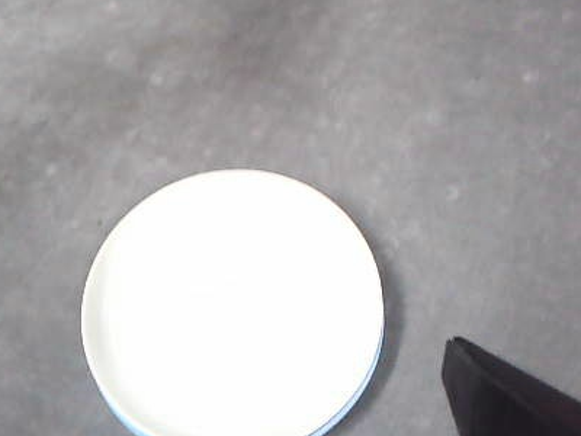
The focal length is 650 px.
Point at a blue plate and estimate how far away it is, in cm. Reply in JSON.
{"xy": [342, 414], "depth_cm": 39.8}
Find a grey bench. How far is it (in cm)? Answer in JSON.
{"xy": [160, 44], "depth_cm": 65.0}
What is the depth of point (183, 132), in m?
0.576
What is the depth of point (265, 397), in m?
0.422
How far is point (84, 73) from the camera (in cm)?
64.5
